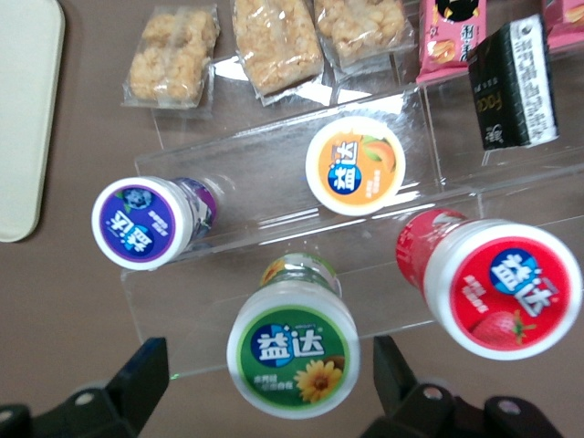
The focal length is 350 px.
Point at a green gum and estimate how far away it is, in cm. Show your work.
Pixel: (293, 349)
Opposite edges: (243, 304), (356, 381)
Apparent size = sqrt((356 - 243)^2 + (381 - 304)^2) = 137 px
True size ≈ 5.6 cm
Distance from the camera = focal length * true size / apparent size = 350 * 5.6 / 137 = 14.3 cm
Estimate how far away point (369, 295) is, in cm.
37.2
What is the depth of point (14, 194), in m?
0.38
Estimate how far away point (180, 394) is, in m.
0.40
